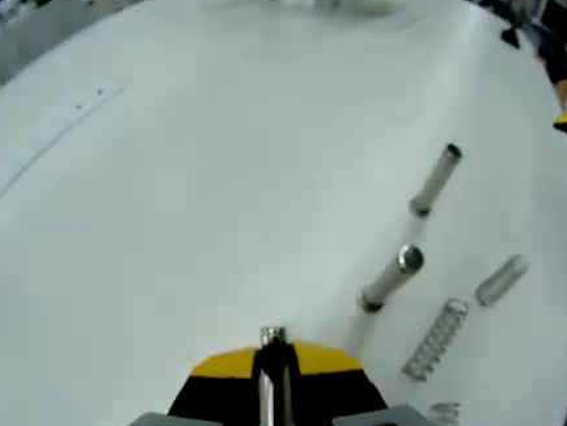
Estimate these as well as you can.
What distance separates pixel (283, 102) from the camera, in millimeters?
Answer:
248
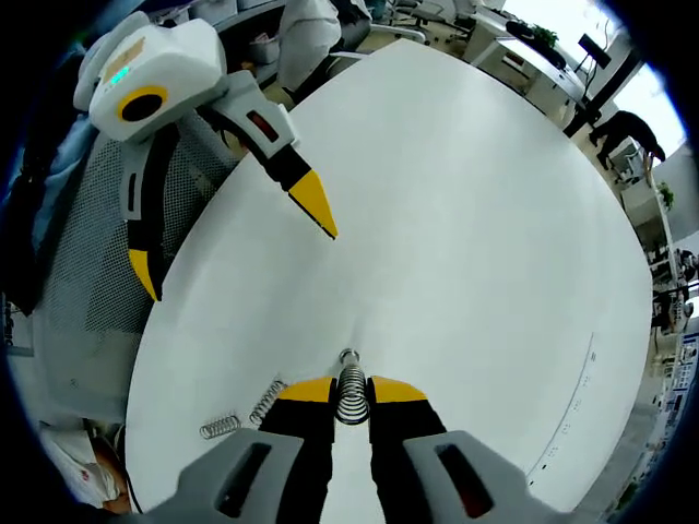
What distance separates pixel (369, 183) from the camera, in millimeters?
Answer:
228
